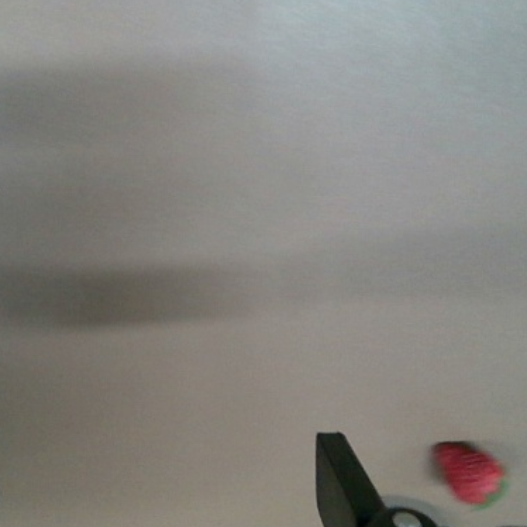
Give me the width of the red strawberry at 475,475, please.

2.8 cm

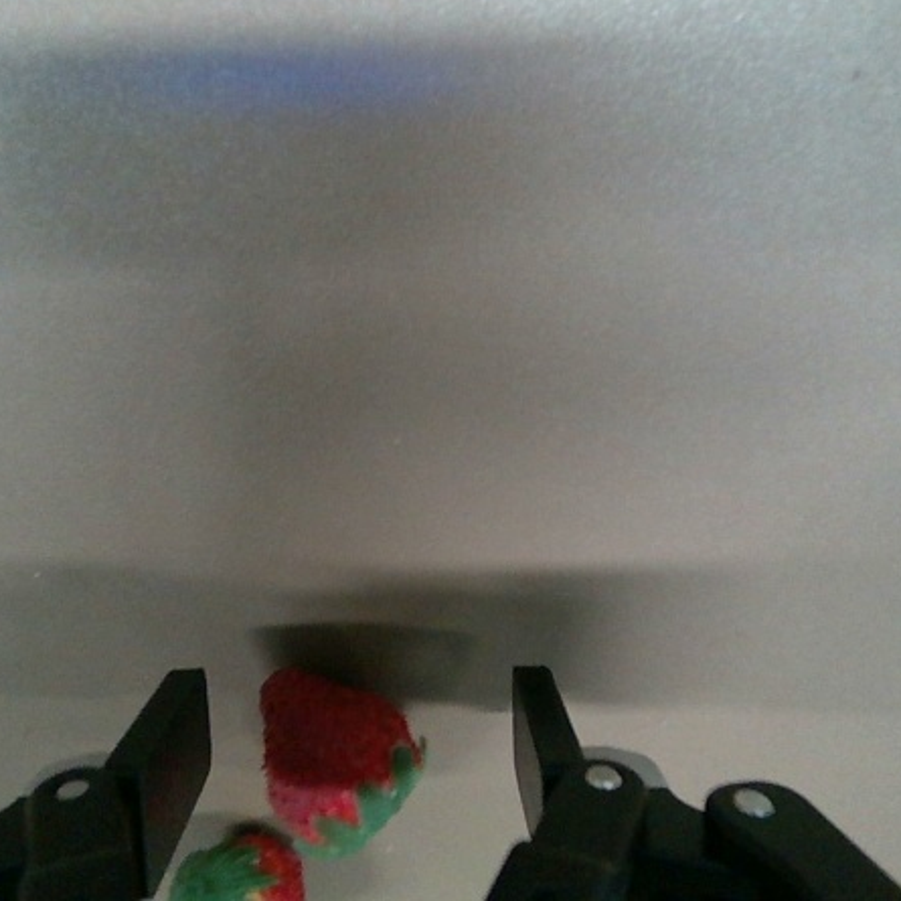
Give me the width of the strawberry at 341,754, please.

3.1 cm

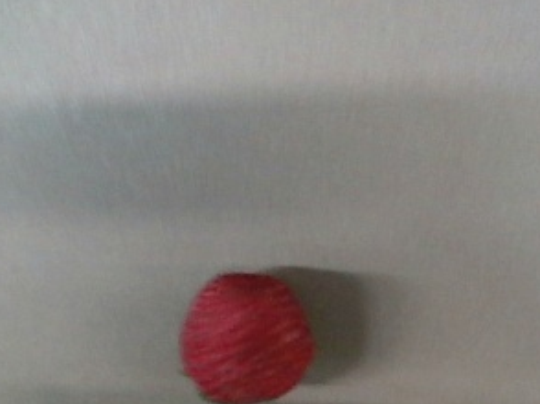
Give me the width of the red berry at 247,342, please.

3.0 cm

